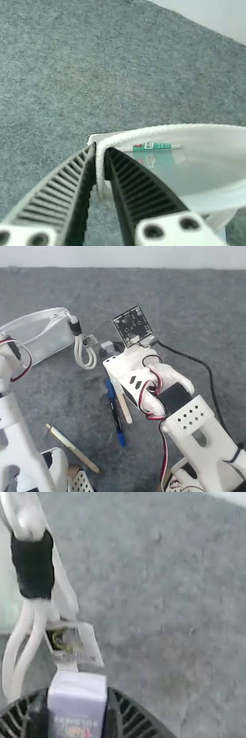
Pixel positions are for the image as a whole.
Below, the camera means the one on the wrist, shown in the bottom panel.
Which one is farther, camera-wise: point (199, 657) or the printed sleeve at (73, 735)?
Depth comparison of point (199, 657) and the printed sleeve at (73, 735): the farther is point (199, 657).
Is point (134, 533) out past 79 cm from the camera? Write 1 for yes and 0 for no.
0
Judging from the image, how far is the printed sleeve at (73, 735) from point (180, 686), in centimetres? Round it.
A string stretched from the printed sleeve at (73, 735) to point (180, 686) would measure 19 cm.
